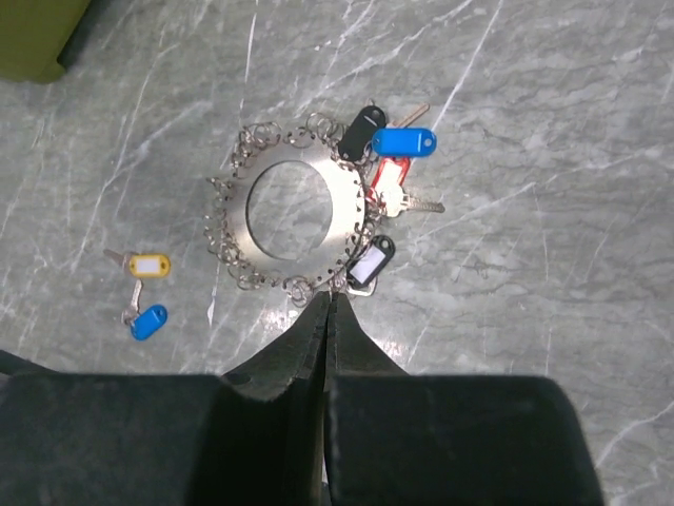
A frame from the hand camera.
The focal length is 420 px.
Suppose a pointer is wrongly resting on the blue-tagged key @ (390, 141) instead of the yellow-tagged key @ (143, 266). To fix it, should it slide right or left in the picture?
Options: right | left
Answer: left
If you cropped inward from the left edge of this photo, which would be cut off first, the yellow-tagged key @ (143, 266) or the blue-tagged key @ (390, 141)?
Options: the yellow-tagged key | the blue-tagged key
Answer: the yellow-tagged key
